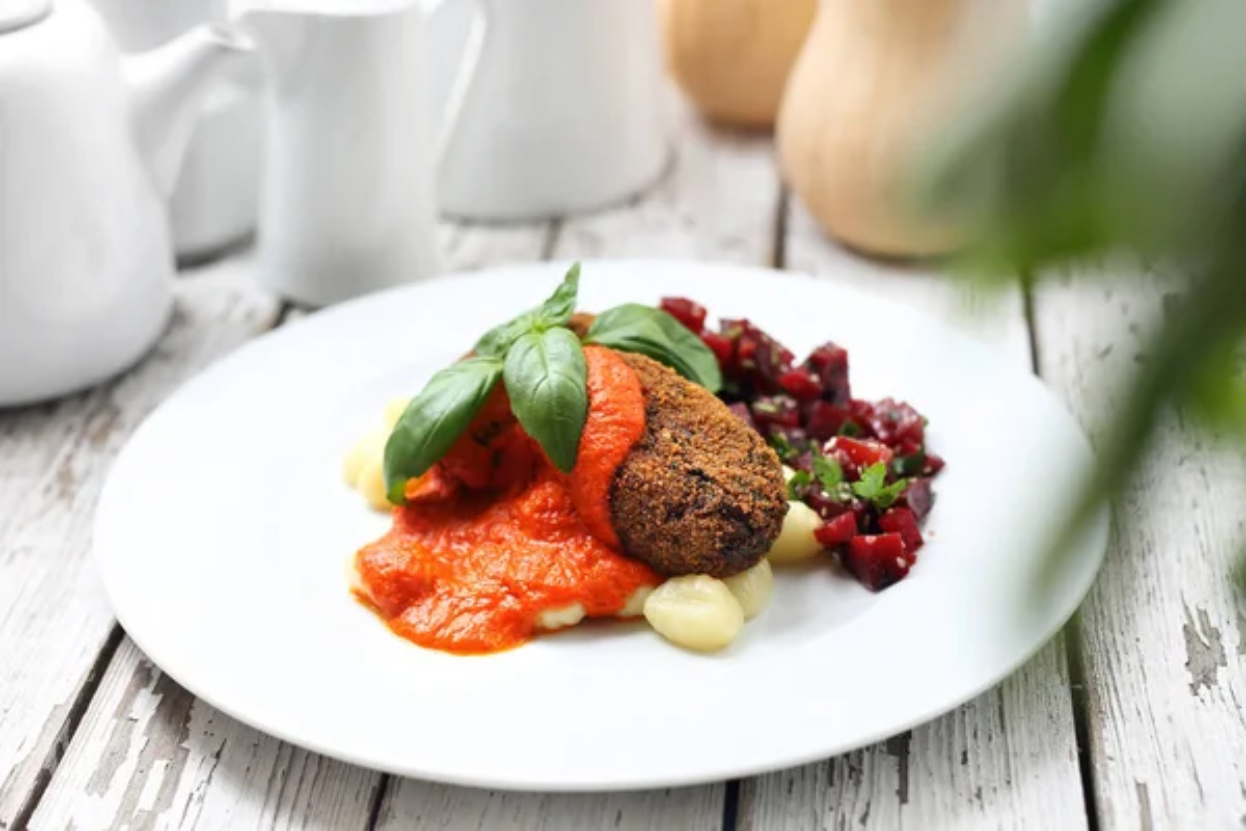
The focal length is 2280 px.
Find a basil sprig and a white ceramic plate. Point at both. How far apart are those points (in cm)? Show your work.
Basil sprig: at (534, 381), depth ≈ 66.1 cm
White ceramic plate: at (586, 694), depth ≈ 61.8 cm
Gap across the image ≈ 8.7 cm
Depth gap = 66.1 - 61.8 = 4.3 cm
Straight-line distance = √(gap across the image² + depth gap²) = √(8.7² + 4.3²) = 9.7 cm
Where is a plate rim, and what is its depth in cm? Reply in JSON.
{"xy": [632, 782], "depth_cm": 57.7}
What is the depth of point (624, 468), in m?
0.67
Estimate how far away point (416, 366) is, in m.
0.79
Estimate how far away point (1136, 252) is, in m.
0.36
